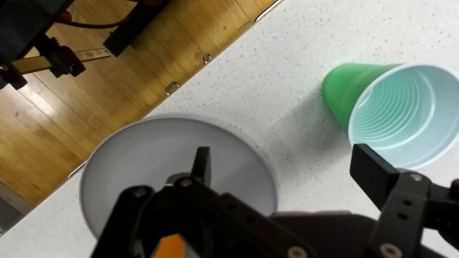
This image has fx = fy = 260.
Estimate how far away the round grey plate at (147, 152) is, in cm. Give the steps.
Actual size ≈ 23.6 cm
Opposite edges: (80, 183), (261, 159)
Apparent size = √((261 - 80)² + (183 - 159)²) = 183 px
Distance from the camera = focal length × actual size / apparent size = 260 × 23.6 / 183 = 33.5 cm
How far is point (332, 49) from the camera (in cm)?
29.6
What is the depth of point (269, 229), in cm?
7.8
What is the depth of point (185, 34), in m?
1.098
